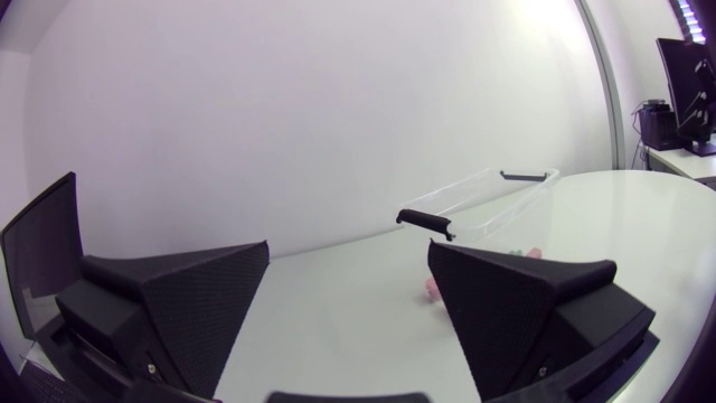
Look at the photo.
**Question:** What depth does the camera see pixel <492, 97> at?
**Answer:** 29.8 inches.

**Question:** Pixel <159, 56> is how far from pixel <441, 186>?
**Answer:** 44.1 inches.

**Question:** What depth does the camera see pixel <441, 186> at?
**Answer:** 31.3 inches.

